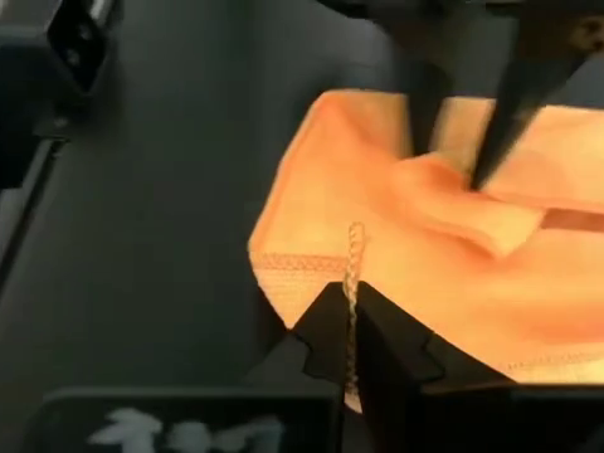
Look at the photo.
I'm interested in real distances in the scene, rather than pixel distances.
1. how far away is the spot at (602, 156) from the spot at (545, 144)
Approx. 1.1 inches.
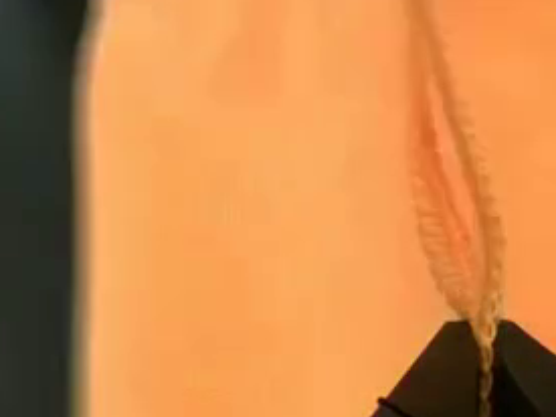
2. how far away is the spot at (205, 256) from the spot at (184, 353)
Approx. 1.1 inches.
